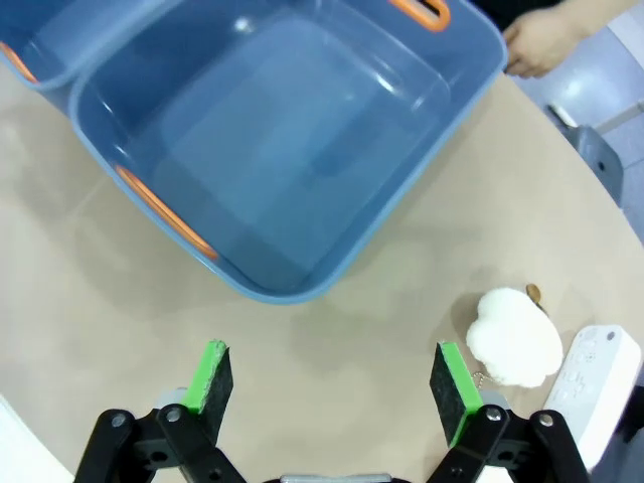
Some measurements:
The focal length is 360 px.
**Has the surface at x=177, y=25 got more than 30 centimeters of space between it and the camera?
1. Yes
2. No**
2

